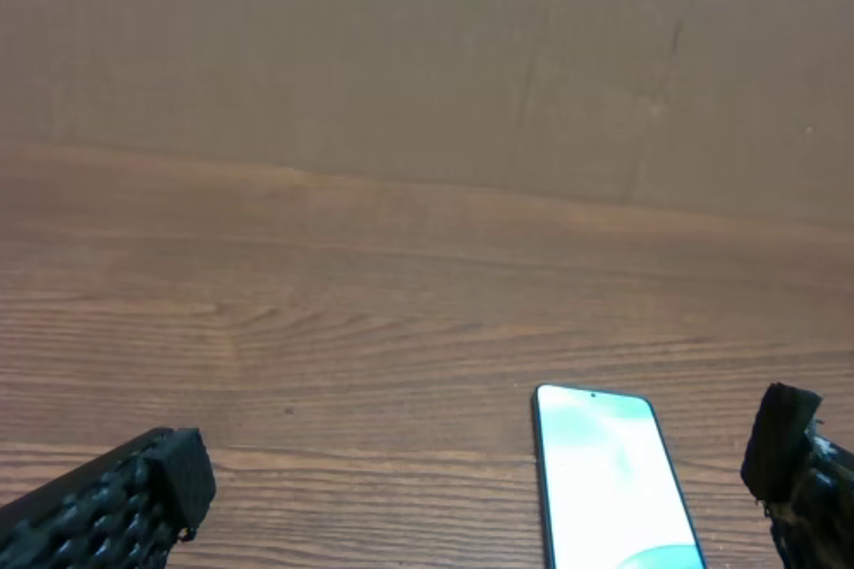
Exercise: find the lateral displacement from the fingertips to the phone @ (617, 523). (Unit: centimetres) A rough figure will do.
8 cm to the right, roughly.
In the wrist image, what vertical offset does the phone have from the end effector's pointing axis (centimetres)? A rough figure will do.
Looks like 16 cm down.
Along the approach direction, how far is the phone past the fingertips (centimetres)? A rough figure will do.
Approx. 12 cm.
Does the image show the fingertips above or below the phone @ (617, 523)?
In the image, the fingertips are above the phone @ (617, 523).
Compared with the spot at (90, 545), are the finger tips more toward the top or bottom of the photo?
The finger tips are closer to the top edge than the spot at (90, 545).
